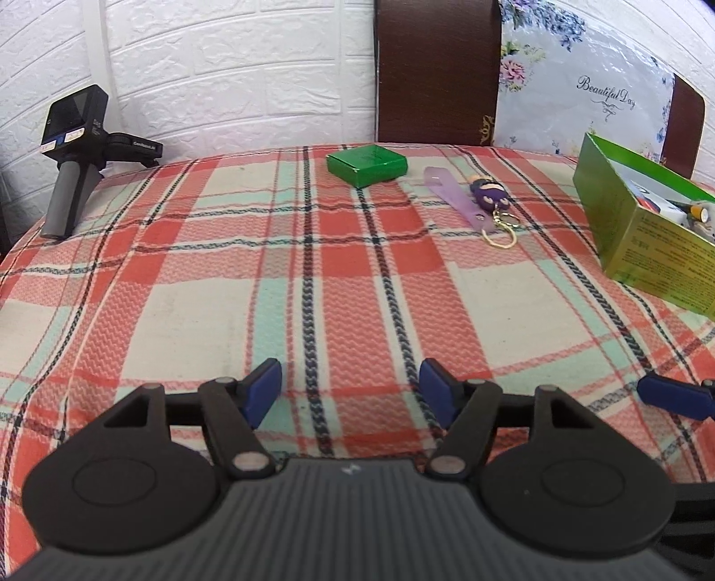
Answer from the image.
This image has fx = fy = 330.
Input: What's the range from the camera to the plaid tablecloth at (312,277)? Tell me briefly.
Output: In camera coordinates, the plaid tablecloth at (312,277) has a depth of 208 mm.
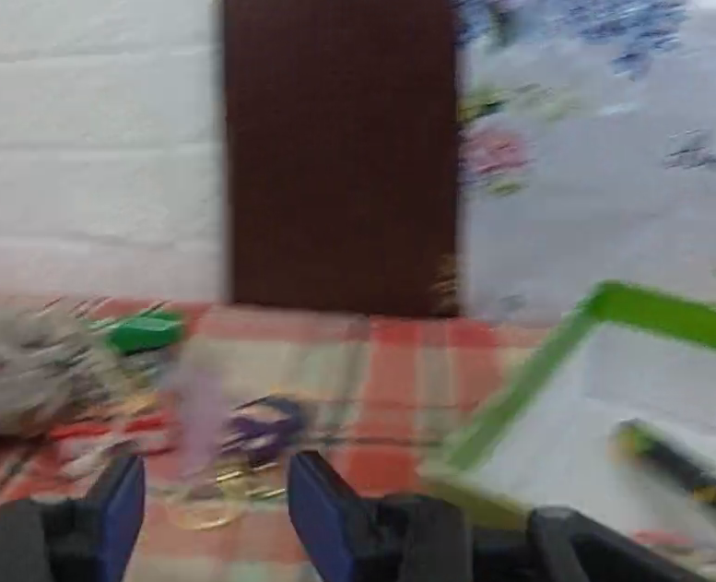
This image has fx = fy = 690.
Input: What's the range from the camera to the floral cushion at (697,172)? Tell me briefly.
Output: In camera coordinates, the floral cushion at (697,172) has a depth of 446 mm.
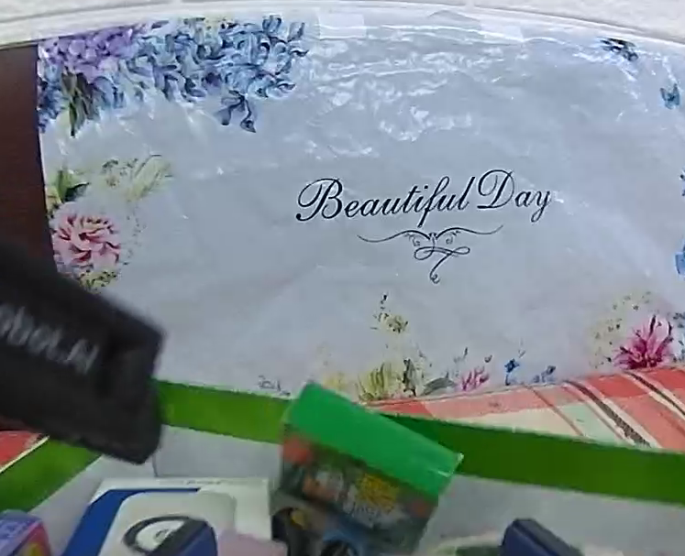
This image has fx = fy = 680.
Input: What's the range from the camera to the surface at (639,546)? Tell me briefly.
Output: In camera coordinates, the surface at (639,546) has a depth of 226 mm.
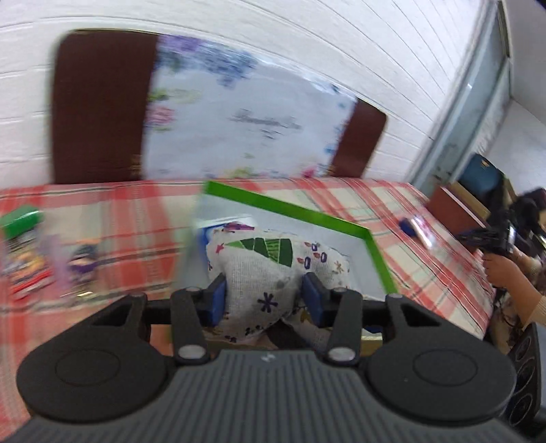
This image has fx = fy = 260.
Input: What's the range from the camera to the green box at (372,249)? Tell me briefly.
Output: In camera coordinates, the green box at (372,249) has a depth of 376 mm.
